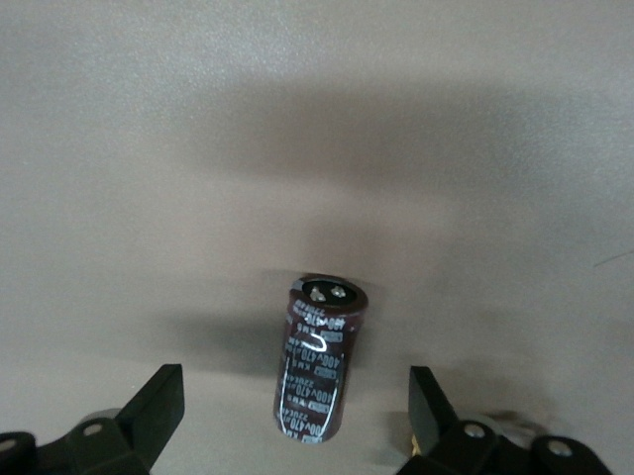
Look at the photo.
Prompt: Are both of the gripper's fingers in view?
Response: Yes, both fingers can be seen.

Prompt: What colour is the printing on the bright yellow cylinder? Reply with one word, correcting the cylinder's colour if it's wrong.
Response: Brown

Prompt: distance from camera to the spot at pixel <526, 64> in inches? Round it.
Response: I'd estimate 5 inches.

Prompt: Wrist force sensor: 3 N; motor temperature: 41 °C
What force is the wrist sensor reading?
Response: 3 N

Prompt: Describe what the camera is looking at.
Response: A dark brown cylindrical component with pale printed markings rests on a plain, light grey surface. Two black gripper fingers reach in from the bottom corners, and soft shadows fall across the surface.

